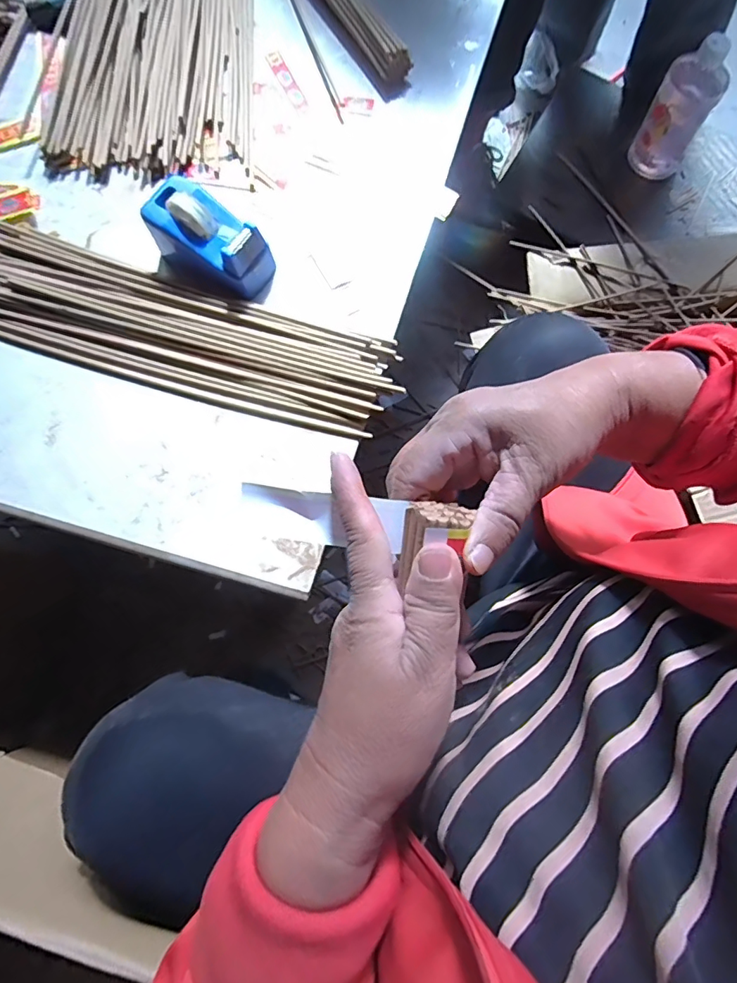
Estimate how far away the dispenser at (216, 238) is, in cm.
43.0
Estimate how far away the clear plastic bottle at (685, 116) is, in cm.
83.6
